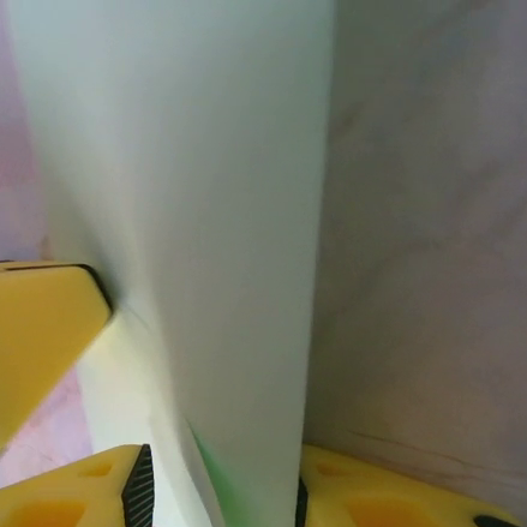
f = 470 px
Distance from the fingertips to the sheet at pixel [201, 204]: 51 millimetres.
